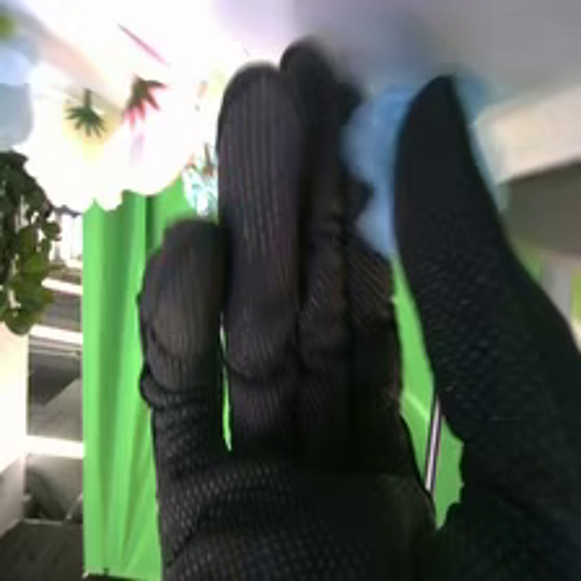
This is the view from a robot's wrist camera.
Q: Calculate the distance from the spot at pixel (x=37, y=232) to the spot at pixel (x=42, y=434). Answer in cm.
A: 160.8
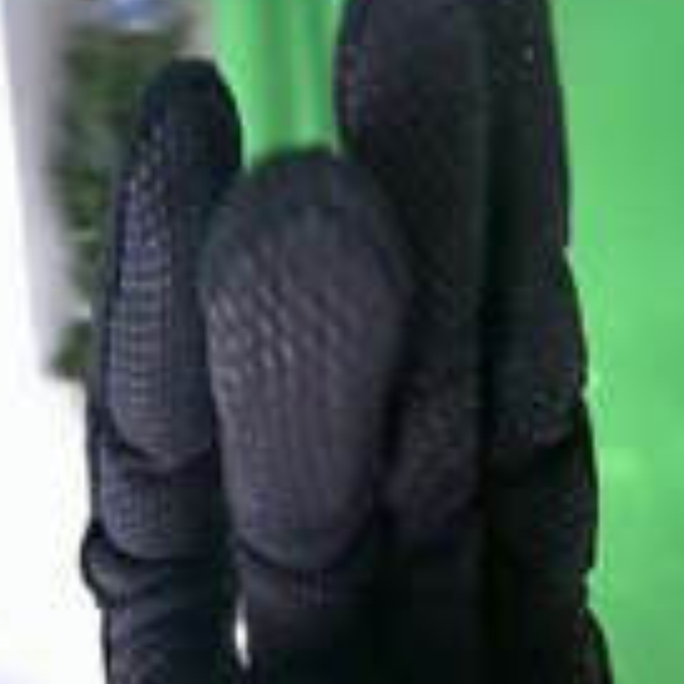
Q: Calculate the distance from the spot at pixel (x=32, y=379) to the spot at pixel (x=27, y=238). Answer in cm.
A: 36.2
